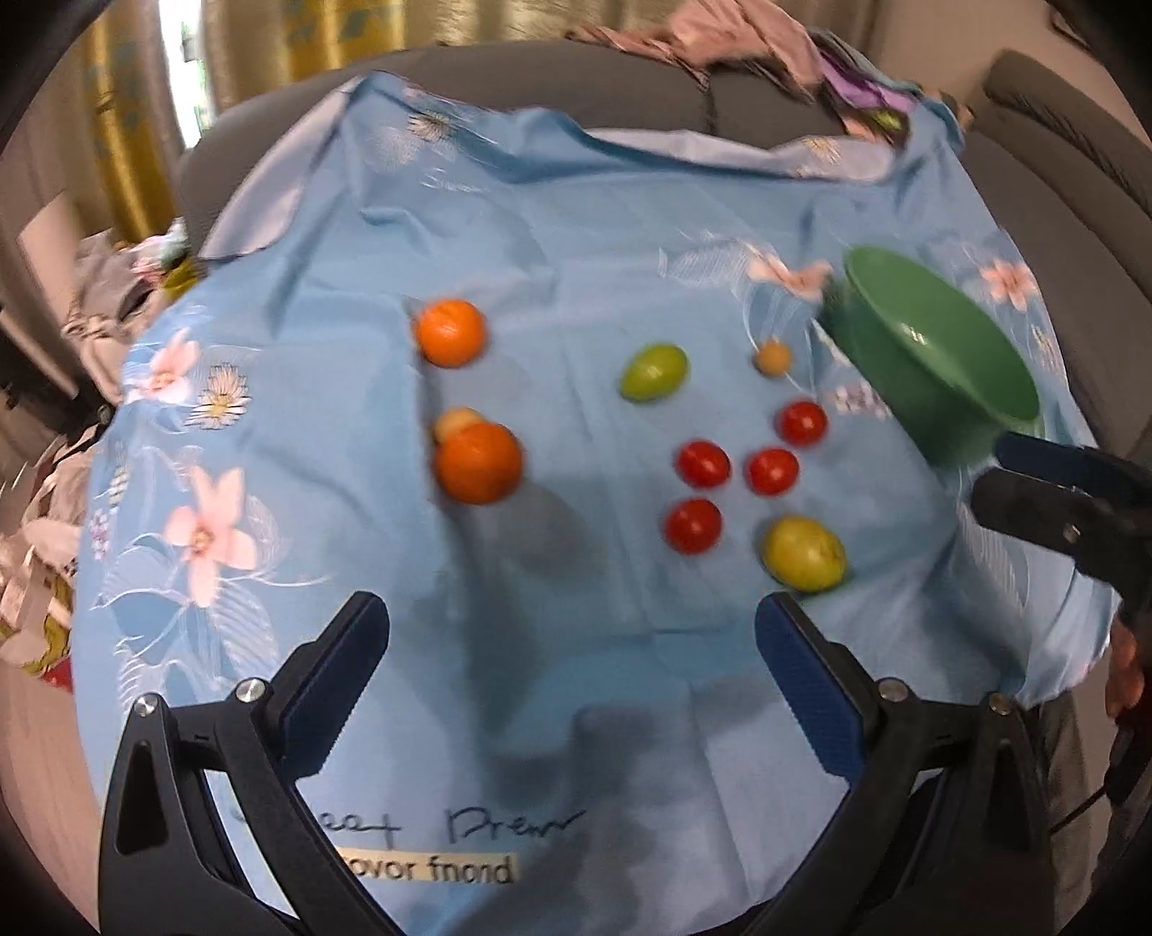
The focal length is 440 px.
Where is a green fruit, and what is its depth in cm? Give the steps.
Position in the image: (654, 375)
Endpoints: (635, 356), (673, 393)
Span in pixels = √((673 - 635)² + (393 - 356)²) = 53 px
Actual span ≈ 3.2 cm
Distance = focal length × actual span / span in pixels = 440 × 3.2 / 53 = 26.6 cm
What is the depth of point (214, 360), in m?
0.254
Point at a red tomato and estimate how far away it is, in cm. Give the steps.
Position in the image: (693, 528)
Endpoints: (693, 499), (693, 554)
Span in pixels = 554 - 499 = 55 px
Actual span ≈ 2.7 cm
Distance = focal length × actual span / span in pixels = 440 × 2.7 / 55 = 21.6 cm
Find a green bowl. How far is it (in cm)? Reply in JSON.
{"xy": [937, 330], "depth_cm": 30.3}
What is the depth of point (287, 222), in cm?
39.2
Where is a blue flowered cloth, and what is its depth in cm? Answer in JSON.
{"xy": [574, 745], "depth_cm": 13.7}
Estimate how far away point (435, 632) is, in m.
0.174
